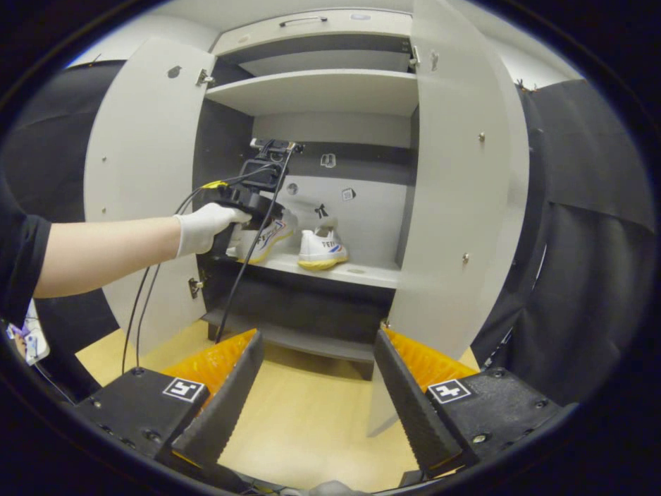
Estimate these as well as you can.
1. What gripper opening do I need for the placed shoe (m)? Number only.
0.092
